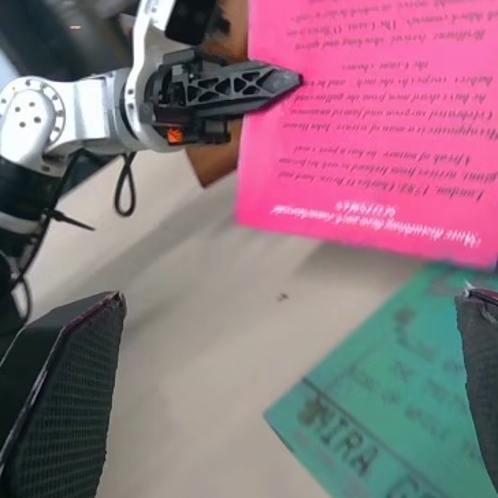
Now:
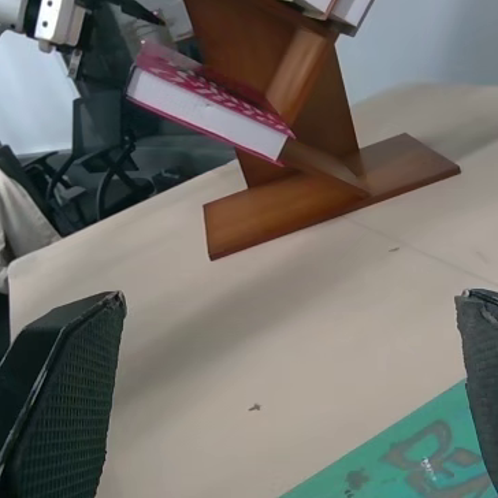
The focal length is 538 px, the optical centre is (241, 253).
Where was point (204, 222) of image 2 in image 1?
[187, 157]
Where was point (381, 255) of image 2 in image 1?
hidden
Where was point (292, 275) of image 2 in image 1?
hidden
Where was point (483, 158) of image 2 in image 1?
hidden
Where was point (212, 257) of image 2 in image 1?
[204, 185]
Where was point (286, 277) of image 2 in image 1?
hidden
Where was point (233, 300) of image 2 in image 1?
[236, 214]
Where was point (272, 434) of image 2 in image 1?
[308, 312]
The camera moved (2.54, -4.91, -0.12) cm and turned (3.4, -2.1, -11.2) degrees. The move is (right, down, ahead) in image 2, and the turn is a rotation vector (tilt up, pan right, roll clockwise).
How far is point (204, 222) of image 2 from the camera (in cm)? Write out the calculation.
Same point in image 1: (187, 157)
Lens distortion: small
With the camera's turn undone = (187, 157) rotated by (-3.4, 2.1, 11.2) degrees = (223, 183)
Disparity in y = 183 - 222 = -39 px
Pixels from centre = 183 - 253 = -70 px
Depth = (focal length * move down - pixels from centre * move ahead) / disparity = (538 * (-4.91) - (-70) * (-0.12)) / (-39) = (-2641.58 - 8.4) / (-39) = -2649.98 / (-39) = 67.9 cm
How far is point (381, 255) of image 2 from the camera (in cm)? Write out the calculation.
Same point in image 1: hidden, so can't triangulate
Depth ≈ 48.7 cm
